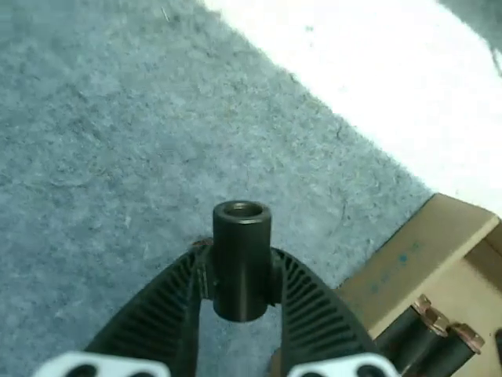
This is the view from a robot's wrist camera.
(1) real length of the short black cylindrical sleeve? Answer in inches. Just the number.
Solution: 1.5
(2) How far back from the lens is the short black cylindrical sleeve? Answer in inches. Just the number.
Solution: 4.1
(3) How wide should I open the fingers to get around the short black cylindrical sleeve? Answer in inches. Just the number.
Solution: 0.7
